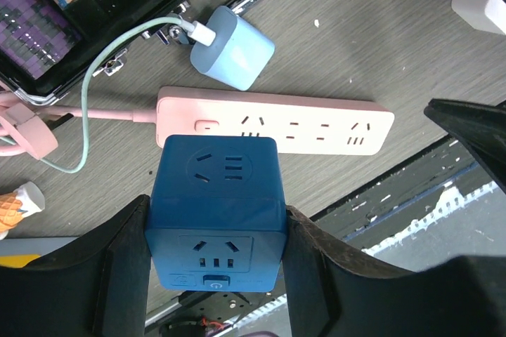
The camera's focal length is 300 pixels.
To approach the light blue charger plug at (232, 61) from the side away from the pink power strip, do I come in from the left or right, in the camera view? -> left
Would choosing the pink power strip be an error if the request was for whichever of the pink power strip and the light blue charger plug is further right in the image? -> no
